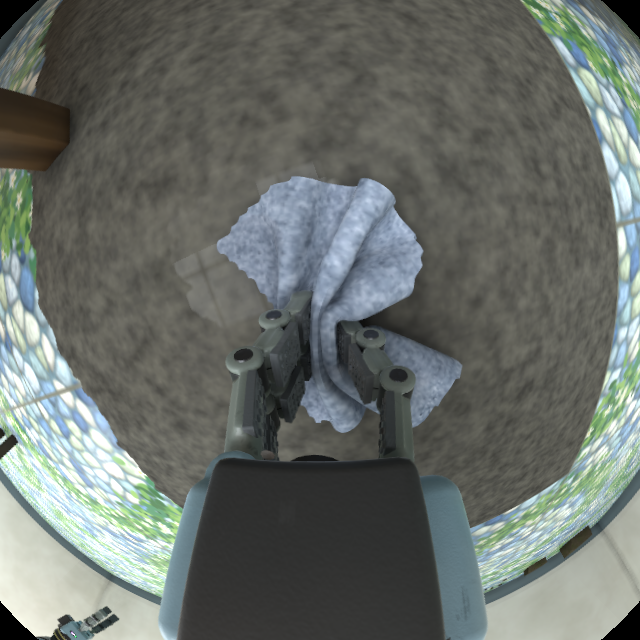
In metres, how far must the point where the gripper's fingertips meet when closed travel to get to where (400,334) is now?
0.052

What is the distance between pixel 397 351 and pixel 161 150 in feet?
0.677

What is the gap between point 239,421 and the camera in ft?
0.224

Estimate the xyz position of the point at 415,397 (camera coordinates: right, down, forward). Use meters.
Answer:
(0.057, 0.046, 0.141)

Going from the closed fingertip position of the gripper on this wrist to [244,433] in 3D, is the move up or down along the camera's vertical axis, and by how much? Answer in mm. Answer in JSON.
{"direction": "down", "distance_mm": 27}

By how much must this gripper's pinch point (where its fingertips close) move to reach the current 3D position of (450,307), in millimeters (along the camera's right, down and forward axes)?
(84, -15, 10)

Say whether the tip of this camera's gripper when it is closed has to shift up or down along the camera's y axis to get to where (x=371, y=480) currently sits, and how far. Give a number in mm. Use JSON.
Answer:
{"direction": "down", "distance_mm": 16}

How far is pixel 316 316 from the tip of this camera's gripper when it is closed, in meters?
0.020

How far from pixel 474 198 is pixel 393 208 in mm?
63

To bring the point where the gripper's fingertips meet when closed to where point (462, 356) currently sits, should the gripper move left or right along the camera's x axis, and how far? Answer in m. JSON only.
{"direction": "right", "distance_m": 0.101}

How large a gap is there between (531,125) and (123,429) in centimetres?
47.1

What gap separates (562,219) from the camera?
131 millimetres

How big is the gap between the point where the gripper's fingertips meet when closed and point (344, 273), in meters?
0.037

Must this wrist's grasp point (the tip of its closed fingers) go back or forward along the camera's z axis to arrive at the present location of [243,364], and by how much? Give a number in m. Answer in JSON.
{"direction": "back", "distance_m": 0.057}

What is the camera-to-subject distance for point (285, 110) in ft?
0.394

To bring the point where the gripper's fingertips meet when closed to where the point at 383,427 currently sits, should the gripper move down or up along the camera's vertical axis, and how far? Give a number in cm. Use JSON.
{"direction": "down", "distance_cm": 3.1}

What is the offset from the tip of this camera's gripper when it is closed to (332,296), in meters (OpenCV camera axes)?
(0.003, -0.018, -0.017)

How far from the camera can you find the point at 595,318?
155 millimetres

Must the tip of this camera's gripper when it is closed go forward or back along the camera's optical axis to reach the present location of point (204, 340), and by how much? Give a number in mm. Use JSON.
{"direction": "forward", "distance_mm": 20}

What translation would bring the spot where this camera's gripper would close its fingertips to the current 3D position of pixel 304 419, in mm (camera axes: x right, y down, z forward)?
(-15, 69, 38)
